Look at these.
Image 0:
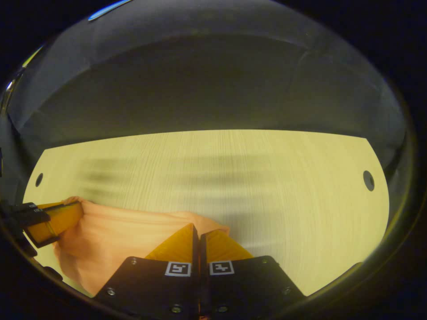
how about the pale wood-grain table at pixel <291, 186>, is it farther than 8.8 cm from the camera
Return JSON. {"value": true}
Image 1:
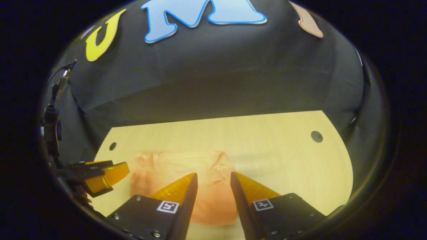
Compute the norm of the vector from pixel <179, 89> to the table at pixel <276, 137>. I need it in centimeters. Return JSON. {"value_cm": 35.7}
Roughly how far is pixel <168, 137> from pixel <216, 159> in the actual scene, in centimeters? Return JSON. {"value_cm": 20.5}
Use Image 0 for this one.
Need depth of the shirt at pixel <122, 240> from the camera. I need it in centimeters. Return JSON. {"value_cm": 12.8}
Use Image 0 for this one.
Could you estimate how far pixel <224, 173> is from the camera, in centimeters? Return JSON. {"value_cm": 20.2}
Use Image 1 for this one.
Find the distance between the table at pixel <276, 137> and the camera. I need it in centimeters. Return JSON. {"value_cm": 32.2}
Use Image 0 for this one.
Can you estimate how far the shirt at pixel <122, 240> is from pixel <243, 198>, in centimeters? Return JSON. {"value_cm": 17.2}
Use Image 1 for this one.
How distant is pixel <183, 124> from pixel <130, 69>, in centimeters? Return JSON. {"value_cm": 32.2}
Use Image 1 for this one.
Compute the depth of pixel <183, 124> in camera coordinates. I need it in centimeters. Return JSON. {"value_cm": 44.0}
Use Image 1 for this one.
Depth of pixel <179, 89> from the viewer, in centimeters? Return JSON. {"value_cm": 35.0}
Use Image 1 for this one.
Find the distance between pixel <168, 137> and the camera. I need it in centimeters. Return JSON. {"value_cm": 39.2}
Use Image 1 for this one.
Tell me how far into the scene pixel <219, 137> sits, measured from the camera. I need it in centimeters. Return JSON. {"value_cm": 36.1}
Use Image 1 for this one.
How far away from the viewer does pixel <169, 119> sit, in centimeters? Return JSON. {"value_cm": 45.0}
